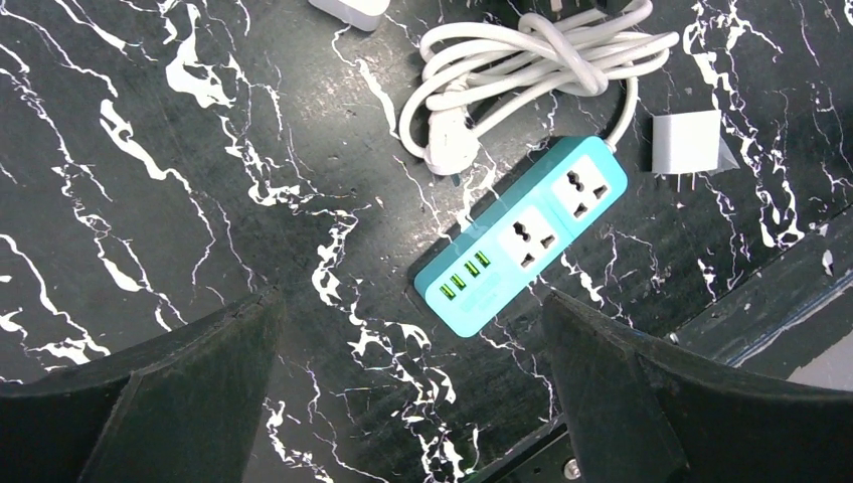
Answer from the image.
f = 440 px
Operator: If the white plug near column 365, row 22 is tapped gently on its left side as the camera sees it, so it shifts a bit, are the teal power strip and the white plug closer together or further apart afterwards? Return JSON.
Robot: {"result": "closer together"}
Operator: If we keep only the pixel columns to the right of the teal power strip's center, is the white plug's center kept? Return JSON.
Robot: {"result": "no"}
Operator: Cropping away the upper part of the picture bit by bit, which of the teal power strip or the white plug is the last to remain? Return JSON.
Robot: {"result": "the teal power strip"}
